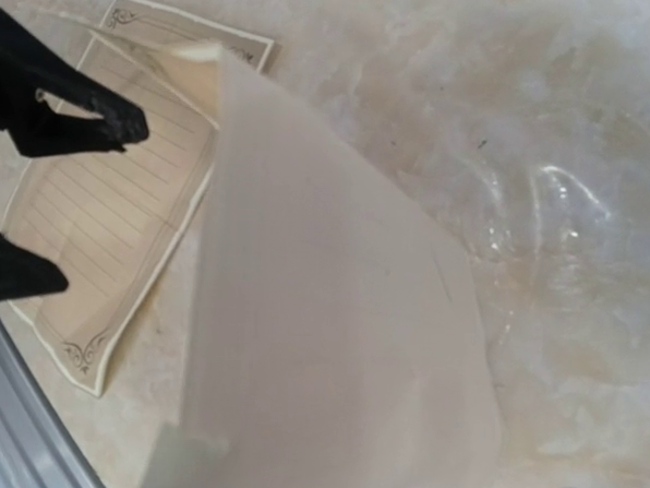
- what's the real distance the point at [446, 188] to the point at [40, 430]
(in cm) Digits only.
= 32.2
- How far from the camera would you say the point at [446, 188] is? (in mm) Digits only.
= 261
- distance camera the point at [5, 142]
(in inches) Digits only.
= 17.5
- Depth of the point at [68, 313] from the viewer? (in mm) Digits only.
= 360
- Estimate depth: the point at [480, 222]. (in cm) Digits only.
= 25.1
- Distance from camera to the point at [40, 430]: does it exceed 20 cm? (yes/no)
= Yes.
